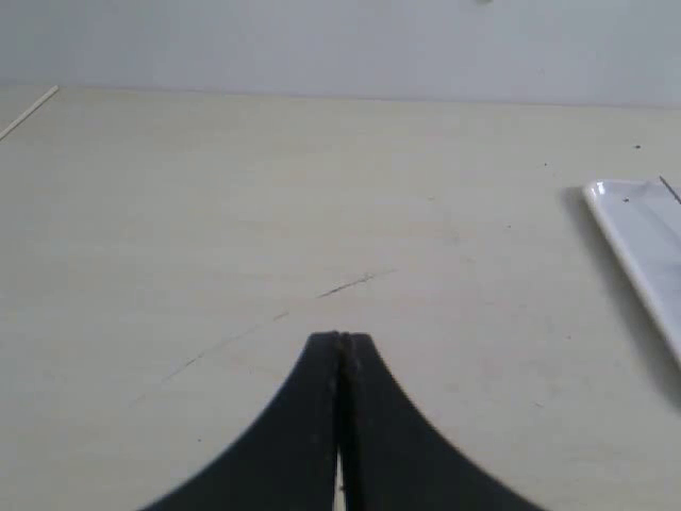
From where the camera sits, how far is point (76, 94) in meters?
0.667

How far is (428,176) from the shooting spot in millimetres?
521

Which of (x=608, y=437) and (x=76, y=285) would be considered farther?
(x=76, y=285)

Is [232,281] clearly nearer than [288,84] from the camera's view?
Yes

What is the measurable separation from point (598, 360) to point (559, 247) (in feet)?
0.383

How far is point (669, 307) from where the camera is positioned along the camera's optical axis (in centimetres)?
37.4

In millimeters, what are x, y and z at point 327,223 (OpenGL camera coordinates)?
(-10, 7, -453)

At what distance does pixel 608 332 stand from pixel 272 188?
30.1 centimetres

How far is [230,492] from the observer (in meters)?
0.061

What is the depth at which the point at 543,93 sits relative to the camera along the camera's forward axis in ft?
2.197

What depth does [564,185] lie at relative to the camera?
0.510 meters

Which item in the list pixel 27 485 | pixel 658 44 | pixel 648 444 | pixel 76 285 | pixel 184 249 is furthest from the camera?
pixel 658 44

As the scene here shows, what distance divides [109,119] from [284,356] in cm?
41.4

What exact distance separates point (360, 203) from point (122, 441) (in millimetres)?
273

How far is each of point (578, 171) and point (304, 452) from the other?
0.529m

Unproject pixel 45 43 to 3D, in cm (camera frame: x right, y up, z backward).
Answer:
(-35.9, 23.0, -64.8)

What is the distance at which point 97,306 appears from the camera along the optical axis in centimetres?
36.9

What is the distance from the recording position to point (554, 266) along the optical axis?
1.348 ft

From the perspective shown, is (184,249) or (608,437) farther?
(184,249)

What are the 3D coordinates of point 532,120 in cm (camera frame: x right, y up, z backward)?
(23.1, 13.1, -62.8)

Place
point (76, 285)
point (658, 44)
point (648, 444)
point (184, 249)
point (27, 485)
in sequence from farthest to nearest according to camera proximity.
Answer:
point (658, 44) > point (184, 249) > point (76, 285) > point (648, 444) > point (27, 485)

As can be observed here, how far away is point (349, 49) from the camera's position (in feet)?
2.110

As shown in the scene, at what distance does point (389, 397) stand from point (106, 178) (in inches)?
19.05
